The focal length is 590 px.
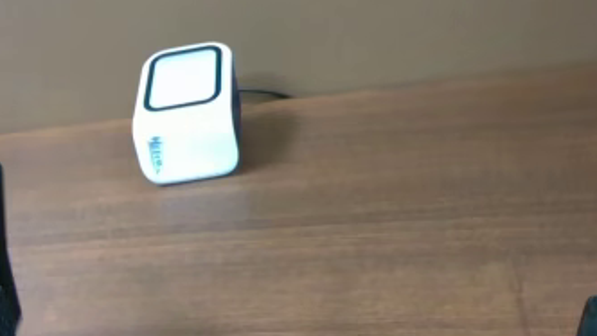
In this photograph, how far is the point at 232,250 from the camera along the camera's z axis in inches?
16.90

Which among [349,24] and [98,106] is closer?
[349,24]

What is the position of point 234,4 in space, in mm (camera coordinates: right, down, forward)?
(-66, -171, 595)

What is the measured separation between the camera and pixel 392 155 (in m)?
0.504

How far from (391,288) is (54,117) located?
49.4 centimetres

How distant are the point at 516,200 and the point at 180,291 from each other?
0.798ft

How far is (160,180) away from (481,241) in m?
0.279

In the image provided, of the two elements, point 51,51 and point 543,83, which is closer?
point 543,83

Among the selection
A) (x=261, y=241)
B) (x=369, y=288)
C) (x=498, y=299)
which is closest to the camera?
(x=498, y=299)

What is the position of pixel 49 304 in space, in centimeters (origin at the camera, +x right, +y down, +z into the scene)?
(-17.2, 9.4, 41.2)

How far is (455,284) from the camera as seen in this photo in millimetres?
361

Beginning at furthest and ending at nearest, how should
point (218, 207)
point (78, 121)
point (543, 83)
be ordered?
point (78, 121) > point (543, 83) > point (218, 207)

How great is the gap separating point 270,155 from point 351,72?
0.148 metres

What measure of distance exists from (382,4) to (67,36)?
0.347 meters

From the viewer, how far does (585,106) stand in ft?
1.694

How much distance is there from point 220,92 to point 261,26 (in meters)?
0.125

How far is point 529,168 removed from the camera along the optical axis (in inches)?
17.73

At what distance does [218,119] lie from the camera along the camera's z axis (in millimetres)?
499

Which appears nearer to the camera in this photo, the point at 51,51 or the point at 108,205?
the point at 108,205

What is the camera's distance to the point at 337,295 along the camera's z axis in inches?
14.62

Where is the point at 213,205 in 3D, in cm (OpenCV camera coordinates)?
(-7.0, 3.0, 48.4)

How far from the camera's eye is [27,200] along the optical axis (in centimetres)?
54.9

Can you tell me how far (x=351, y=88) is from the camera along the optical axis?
63.5 cm
